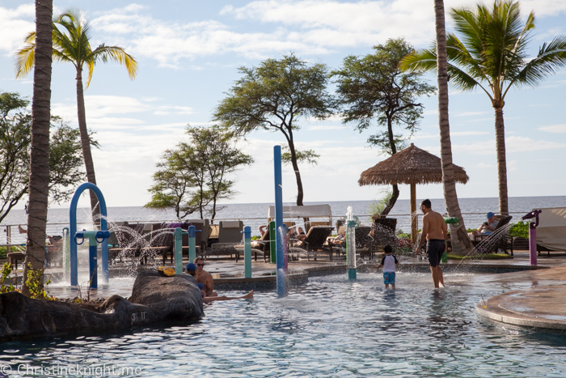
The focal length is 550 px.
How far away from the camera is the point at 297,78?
28609 mm

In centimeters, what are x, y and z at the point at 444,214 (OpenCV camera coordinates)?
(474, 76, 1603)

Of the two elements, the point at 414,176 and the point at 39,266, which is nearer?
the point at 39,266

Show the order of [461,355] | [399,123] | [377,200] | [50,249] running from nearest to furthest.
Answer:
1. [461,355]
2. [50,249]
3. [399,123]
4. [377,200]

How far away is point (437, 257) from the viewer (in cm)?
1016

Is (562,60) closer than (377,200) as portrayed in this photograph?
Yes

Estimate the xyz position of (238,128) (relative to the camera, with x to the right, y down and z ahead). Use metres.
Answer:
(-2.42, -3.33, 29.97)

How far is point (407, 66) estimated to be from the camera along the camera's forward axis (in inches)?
706

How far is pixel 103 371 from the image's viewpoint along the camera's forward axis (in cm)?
542

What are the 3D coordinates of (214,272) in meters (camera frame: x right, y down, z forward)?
(-1.62, 1.98, 12.97)

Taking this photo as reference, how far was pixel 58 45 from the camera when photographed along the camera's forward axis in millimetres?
18344

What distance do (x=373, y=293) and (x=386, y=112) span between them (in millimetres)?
18731

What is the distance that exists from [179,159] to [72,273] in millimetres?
25446

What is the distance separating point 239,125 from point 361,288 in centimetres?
1992

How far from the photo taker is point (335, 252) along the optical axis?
1686cm

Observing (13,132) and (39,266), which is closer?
(39,266)

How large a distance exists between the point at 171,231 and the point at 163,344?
963cm

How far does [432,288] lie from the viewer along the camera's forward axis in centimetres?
1026

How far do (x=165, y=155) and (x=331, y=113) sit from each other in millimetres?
13174

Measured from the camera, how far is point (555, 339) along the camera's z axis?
5.96 meters

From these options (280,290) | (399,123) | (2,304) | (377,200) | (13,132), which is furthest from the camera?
(377,200)

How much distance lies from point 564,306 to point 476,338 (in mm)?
1605

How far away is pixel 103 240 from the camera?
11.7 m
